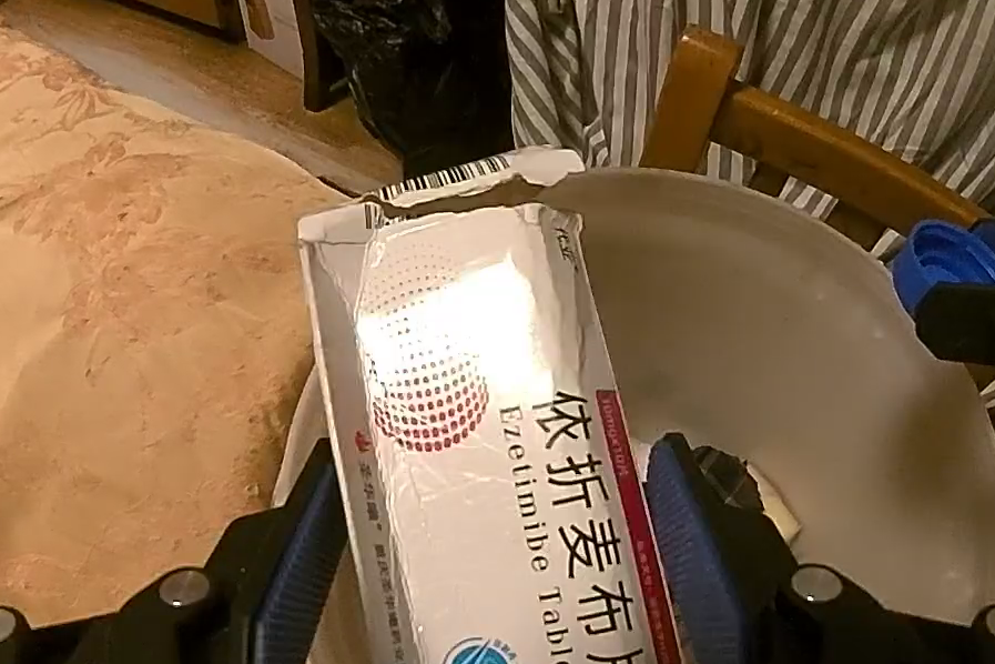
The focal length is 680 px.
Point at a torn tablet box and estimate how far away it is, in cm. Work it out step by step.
Position in the image: (499, 527)
Edges: (351, 530), (635, 472)
Size in pixels = sqrt((635 - 351)^2 + (530 - 472)^2) = 290 px
Physical size ≈ 4.8 cm
Distance from the camera = focal length * physical size / size in pixels = 680 * 4.8 / 290 = 11.3 cm
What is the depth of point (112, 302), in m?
0.233
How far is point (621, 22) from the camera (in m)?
0.614
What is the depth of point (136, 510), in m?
0.197
